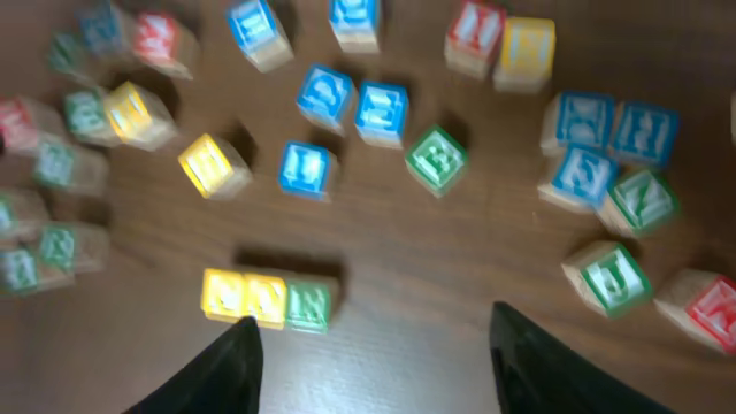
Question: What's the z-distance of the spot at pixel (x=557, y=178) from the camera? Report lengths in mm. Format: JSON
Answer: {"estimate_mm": 225}

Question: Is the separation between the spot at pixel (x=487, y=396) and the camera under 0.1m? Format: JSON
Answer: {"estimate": false}

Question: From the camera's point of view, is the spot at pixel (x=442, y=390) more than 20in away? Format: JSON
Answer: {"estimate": false}

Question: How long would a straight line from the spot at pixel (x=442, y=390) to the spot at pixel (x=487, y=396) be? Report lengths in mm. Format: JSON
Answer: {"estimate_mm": 31}

